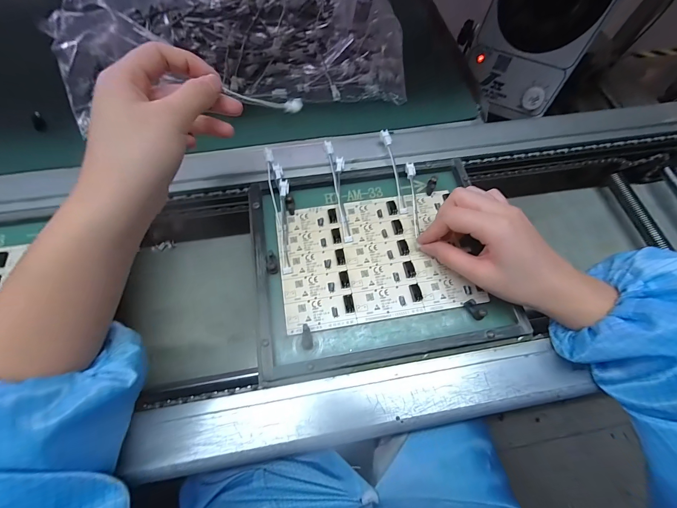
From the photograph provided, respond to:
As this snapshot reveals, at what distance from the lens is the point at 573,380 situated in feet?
0.812

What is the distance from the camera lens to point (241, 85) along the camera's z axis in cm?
38.0

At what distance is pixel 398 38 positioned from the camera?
0.408 m

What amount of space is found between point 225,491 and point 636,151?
2.280ft

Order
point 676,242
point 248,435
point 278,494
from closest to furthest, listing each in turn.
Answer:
point 248,435
point 278,494
point 676,242

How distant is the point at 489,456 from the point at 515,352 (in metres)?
0.244

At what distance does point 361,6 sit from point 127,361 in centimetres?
47.1

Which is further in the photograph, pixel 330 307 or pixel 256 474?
pixel 256 474

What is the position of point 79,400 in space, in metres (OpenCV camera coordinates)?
(-0.139, 0.079, 0.158)

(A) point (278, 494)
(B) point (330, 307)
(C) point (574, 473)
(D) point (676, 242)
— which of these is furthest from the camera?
(C) point (574, 473)

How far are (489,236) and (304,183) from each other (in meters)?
0.189

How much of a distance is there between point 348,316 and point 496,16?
16.86 inches

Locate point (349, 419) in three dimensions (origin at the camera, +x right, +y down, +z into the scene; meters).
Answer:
(0.008, 0.131, 0.233)

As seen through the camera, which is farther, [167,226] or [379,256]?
[167,226]

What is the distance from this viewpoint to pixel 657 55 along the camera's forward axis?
1.280 m

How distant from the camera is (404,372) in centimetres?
25.3

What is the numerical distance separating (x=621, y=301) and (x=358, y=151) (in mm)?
272

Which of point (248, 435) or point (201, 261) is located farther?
point (201, 261)

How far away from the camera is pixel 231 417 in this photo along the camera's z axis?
23.3 cm

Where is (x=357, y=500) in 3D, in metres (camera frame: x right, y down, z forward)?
(0.024, 0.307, 0.367)

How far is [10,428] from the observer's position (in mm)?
137

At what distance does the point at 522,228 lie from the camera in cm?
23.5

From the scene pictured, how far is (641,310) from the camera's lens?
7.95 inches
